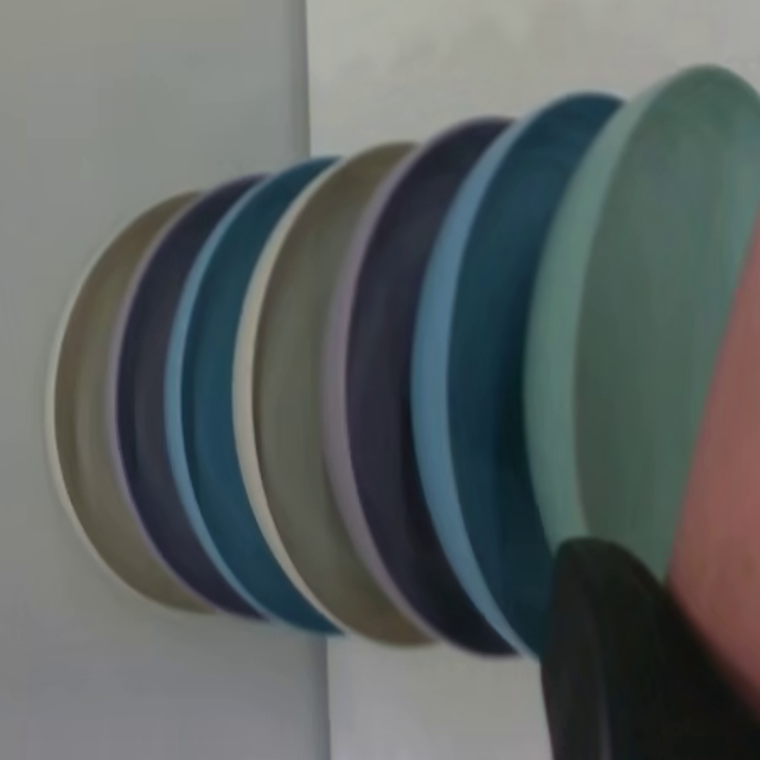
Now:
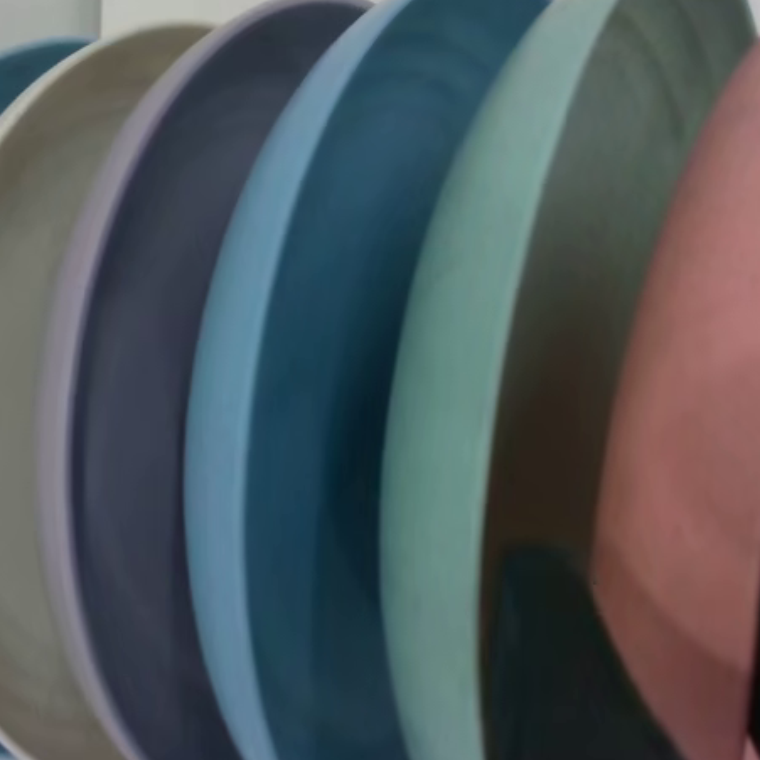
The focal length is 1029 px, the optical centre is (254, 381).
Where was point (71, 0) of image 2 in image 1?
[290, 124]
